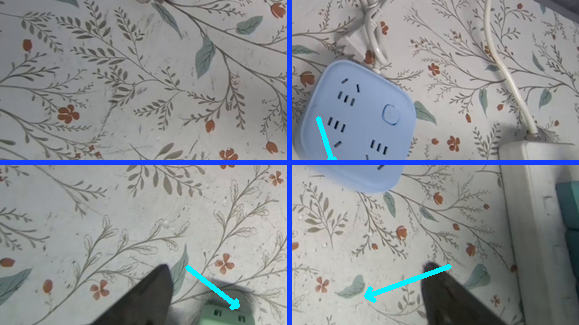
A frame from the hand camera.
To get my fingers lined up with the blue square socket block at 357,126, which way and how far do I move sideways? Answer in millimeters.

55 mm to the right, roughly.

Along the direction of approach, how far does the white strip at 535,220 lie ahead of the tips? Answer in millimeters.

About 116 mm, forward only.

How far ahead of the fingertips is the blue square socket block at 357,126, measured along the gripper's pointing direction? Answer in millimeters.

Around 137 mm forward.

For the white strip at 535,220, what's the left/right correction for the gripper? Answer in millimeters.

231 mm to the right, approximately.

